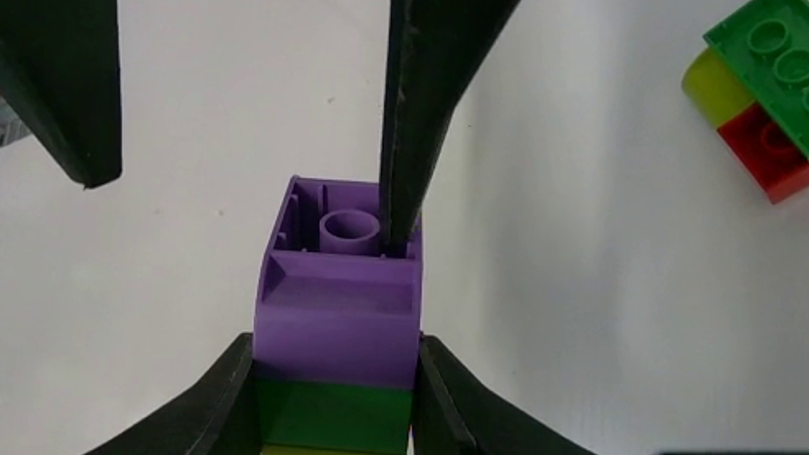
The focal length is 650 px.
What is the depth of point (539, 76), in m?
0.326
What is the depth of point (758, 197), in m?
0.251
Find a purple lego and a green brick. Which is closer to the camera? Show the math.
Purple lego: at (338, 302), depth ≈ 12.2 cm
Green brick: at (791, 58), depth ≈ 23.0 cm
Comparison: 12.2 < 23.0
Answer: purple lego
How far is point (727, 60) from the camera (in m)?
0.240
